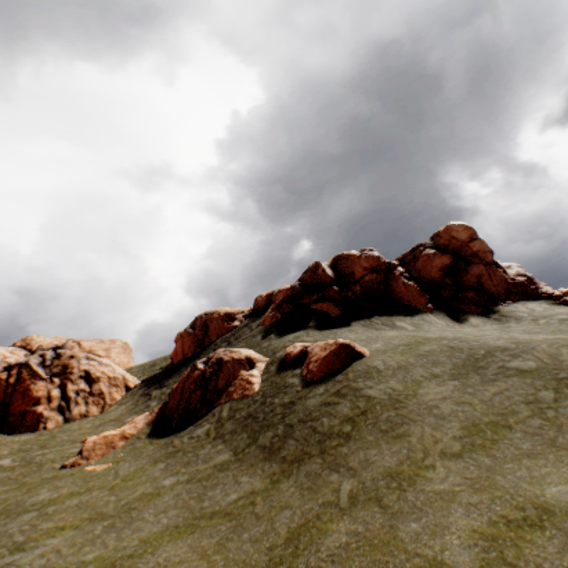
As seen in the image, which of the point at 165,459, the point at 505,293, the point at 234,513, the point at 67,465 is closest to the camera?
the point at 234,513

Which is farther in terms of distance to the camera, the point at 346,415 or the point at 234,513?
the point at 346,415

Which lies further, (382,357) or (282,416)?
(382,357)

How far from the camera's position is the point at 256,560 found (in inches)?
424

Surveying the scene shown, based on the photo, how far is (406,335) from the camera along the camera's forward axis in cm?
2292

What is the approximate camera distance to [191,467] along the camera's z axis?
1750 cm

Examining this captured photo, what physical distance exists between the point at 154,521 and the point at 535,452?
10.9m

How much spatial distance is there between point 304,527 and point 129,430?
49.9 ft

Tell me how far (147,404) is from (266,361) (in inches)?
408

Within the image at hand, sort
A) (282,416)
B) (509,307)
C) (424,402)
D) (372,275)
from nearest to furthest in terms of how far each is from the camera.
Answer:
1. (424,402)
2. (282,416)
3. (372,275)
4. (509,307)

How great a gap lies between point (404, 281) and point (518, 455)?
18.8 metres

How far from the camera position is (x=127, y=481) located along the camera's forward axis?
1799 centimetres

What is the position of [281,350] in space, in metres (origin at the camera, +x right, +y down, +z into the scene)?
(-0.04, 3.53, 24.70)

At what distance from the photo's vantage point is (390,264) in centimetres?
3095

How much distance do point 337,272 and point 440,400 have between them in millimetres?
17419

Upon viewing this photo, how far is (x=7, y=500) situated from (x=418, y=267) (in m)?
30.3

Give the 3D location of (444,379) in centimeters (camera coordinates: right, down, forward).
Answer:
(613, 357, 1692)

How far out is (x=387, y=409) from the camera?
609 inches

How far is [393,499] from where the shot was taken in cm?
1125

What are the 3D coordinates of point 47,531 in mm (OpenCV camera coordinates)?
(-7133, 7457, 15036)

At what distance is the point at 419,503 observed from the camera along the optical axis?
10.9 metres

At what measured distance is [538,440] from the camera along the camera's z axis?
12.6m

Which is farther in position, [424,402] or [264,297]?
[264,297]
